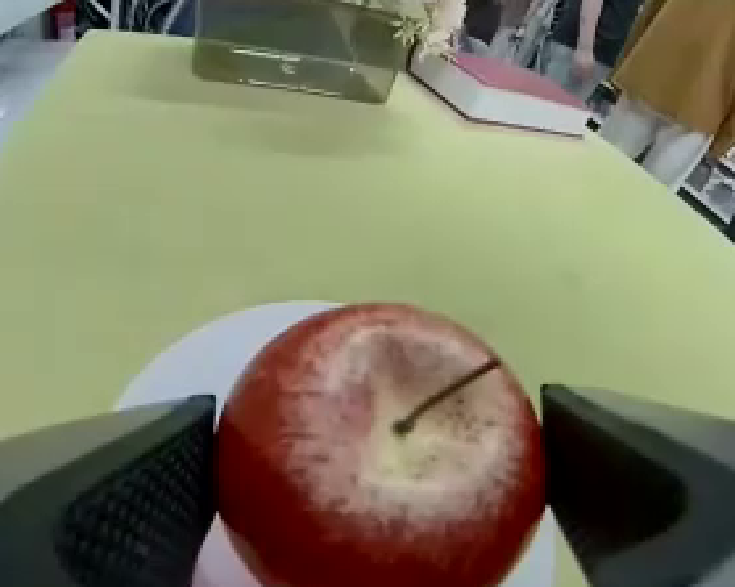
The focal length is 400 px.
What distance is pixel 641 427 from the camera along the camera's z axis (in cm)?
7.6

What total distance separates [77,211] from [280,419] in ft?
0.576

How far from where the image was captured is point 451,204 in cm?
29.5

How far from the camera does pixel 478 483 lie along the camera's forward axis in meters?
0.083

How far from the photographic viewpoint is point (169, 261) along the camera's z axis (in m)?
0.181

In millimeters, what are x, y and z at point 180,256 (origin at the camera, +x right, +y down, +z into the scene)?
(-92, -15, 186)

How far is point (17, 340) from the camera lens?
0.427 feet

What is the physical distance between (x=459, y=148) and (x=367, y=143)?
0.359ft

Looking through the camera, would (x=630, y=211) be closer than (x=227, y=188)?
No

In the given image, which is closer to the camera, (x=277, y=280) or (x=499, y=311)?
(x=277, y=280)

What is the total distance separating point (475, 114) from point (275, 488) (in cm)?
47.4

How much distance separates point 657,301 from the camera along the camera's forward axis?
0.288m

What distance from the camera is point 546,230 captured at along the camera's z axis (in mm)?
314

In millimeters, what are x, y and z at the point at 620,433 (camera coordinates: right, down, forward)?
(53, 32, 77)

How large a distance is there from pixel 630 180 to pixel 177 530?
2.093 ft

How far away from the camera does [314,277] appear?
0.204 metres

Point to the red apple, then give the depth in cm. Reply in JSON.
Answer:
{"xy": [378, 454], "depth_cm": 8.4}

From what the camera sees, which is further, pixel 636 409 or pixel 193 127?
pixel 193 127
